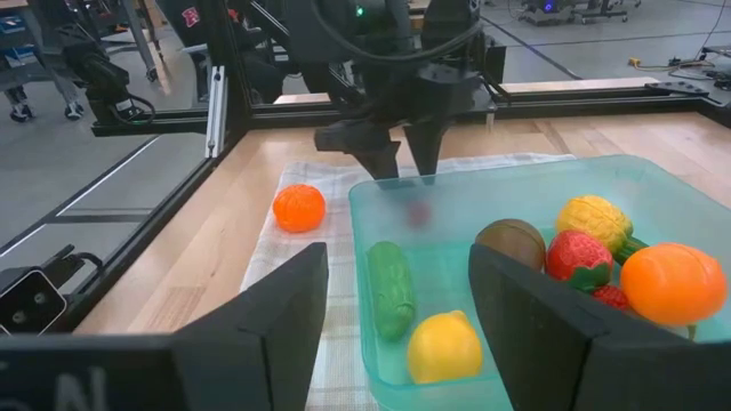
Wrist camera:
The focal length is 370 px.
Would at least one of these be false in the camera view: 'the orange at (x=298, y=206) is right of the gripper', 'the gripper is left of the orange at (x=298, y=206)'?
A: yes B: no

A

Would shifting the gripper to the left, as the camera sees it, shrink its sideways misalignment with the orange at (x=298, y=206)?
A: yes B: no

A

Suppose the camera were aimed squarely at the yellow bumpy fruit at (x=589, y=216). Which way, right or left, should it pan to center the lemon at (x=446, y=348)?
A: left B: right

A

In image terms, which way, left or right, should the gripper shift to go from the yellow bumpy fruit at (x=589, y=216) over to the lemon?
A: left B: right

A

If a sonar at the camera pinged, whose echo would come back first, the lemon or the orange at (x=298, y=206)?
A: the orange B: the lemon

B

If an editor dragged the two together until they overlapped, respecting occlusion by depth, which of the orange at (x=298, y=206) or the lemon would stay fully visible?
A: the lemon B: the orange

A

